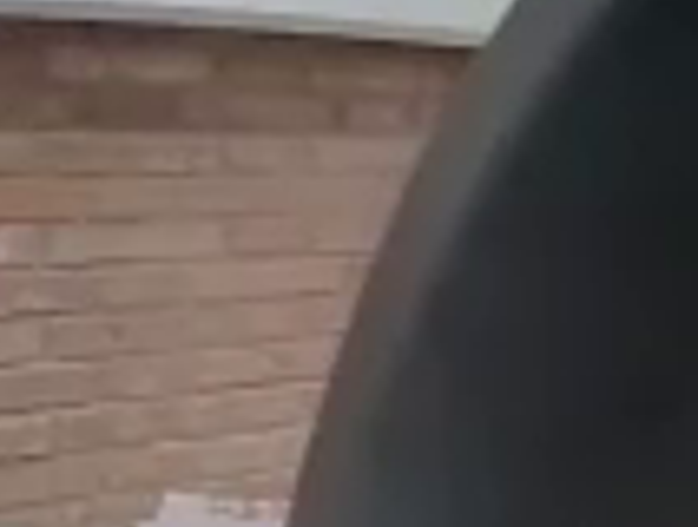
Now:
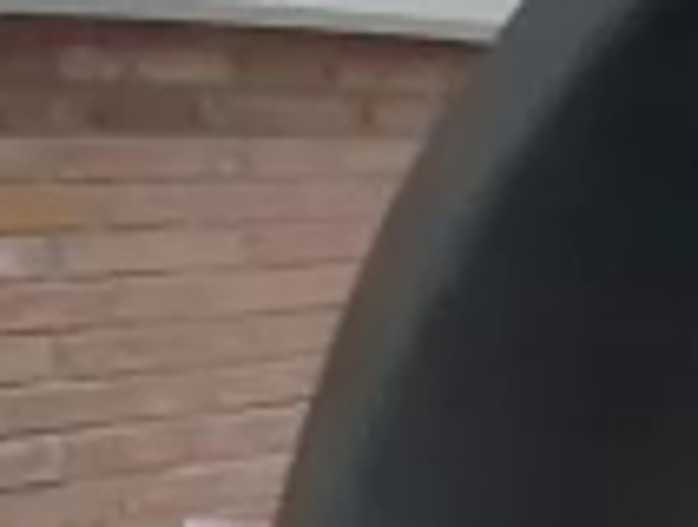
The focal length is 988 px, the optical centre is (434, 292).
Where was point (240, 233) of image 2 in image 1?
[218, 224]
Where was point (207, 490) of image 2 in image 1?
[186, 465]
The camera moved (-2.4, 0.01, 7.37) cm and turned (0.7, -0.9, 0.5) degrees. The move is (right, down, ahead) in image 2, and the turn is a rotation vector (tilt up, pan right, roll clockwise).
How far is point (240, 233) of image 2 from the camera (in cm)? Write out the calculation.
Same point in image 1: (218, 224)
Lens distortion: small
With the camera's turn undone = (218, 224) rotated by (-0.7, 0.9, -0.5) degrees = (234, 238)
Disparity in x = 234 − 240 = -6 px, too small to triangulate
Depth ≈ 113.9 cm
